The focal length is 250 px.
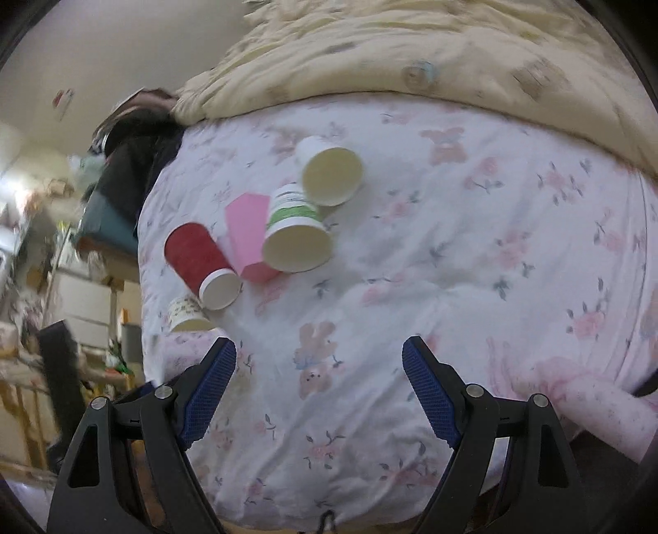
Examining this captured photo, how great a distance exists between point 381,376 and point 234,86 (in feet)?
2.098

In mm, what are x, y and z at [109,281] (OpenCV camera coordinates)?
(-1019, 40, 923)

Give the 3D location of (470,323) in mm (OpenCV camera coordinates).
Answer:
(121, 40, 173)

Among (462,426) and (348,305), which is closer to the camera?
(462,426)

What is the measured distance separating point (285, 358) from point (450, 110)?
349 millimetres

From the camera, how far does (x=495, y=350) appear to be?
15.0 cm

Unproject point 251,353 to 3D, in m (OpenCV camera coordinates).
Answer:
(-0.082, 0.098, 0.291)

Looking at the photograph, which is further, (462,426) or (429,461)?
(429,461)

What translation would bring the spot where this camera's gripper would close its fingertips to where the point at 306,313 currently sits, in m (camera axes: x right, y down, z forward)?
(-0.014, 0.006, 0.138)

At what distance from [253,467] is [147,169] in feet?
3.477

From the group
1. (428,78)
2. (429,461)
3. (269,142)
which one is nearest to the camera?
(429,461)

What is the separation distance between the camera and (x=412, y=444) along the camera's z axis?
0.159 metres

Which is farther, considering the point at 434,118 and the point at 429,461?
the point at 434,118

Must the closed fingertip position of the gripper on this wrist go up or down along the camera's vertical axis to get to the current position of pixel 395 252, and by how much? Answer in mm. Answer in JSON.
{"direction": "up", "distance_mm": 56}

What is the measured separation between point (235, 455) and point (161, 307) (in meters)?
0.312

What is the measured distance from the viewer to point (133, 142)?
75.5 centimetres

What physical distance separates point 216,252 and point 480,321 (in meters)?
0.318

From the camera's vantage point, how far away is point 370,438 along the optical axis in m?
0.181

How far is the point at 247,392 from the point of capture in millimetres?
275

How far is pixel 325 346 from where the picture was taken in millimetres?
240

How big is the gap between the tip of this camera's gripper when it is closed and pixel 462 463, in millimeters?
94

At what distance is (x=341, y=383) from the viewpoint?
0.701 ft

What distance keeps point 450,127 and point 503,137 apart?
64 millimetres

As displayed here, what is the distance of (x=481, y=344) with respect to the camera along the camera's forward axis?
160 mm

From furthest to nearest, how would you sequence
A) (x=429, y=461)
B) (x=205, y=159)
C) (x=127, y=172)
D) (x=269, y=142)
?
(x=127, y=172), (x=205, y=159), (x=269, y=142), (x=429, y=461)

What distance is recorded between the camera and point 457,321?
0.181 meters

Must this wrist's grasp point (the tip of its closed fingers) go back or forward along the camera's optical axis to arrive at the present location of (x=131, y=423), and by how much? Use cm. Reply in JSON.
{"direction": "back", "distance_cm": 7.4}
